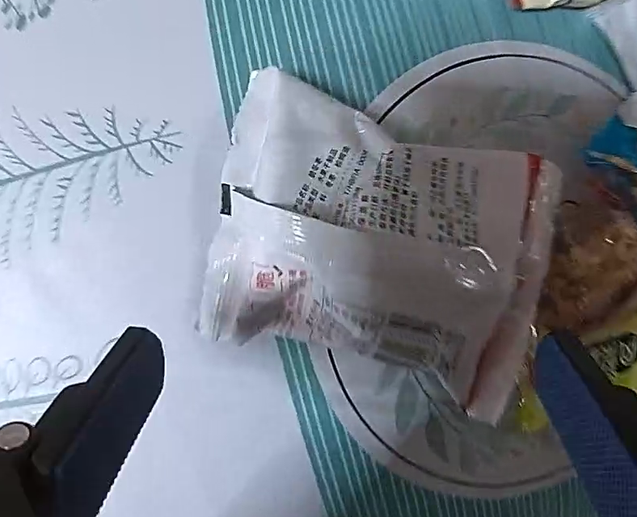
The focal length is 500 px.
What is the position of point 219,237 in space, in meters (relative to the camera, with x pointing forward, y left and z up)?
(0.157, 0.032, 0.006)

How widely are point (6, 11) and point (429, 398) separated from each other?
0.236 meters

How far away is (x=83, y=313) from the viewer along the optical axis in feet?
0.559

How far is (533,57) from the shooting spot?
0.635 feet

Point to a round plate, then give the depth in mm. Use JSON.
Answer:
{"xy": [475, 464], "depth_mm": 196}

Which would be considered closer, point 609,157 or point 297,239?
point 297,239

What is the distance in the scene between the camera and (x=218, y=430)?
180mm

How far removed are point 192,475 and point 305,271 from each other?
0.102 m

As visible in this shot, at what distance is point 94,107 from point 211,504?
0.527ft

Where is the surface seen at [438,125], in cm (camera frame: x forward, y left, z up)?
(18.7, -4.7, 5.2)

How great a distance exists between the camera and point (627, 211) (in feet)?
0.566

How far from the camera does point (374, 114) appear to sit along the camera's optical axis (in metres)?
0.183

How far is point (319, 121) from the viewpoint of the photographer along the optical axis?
151 millimetres

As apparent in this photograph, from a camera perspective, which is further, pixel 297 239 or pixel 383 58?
pixel 383 58

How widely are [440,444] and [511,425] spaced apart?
3.4cm

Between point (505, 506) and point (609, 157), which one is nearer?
point (609, 157)

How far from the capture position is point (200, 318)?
0.170 metres

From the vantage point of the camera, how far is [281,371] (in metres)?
0.182
